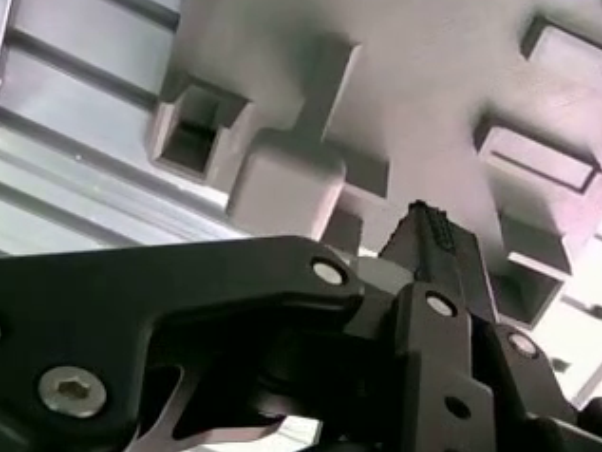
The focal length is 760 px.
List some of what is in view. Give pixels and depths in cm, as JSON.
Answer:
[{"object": "fixture plate", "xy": [399, 21], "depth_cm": 33.1}]

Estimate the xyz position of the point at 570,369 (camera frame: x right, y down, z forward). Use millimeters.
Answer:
(152, 80, 406)

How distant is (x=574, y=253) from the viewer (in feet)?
1.210

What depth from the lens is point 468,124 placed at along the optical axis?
1.134 feet

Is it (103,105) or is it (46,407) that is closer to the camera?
(46,407)

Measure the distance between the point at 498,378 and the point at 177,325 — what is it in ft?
0.173

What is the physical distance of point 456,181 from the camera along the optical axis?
359 millimetres

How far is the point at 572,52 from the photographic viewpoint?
31.6cm

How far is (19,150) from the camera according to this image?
0.391 metres

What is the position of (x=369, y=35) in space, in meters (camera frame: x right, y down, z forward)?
(0.030, -0.082, 0.335)

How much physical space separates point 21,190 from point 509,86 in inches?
9.75

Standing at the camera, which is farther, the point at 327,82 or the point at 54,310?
the point at 327,82

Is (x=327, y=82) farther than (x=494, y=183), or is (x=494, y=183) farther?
(x=494, y=183)

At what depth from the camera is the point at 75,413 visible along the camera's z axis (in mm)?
75

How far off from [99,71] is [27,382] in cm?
31.1

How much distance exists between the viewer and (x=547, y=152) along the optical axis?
337mm

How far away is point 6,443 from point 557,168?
309 millimetres

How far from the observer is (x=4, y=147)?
1.284 feet
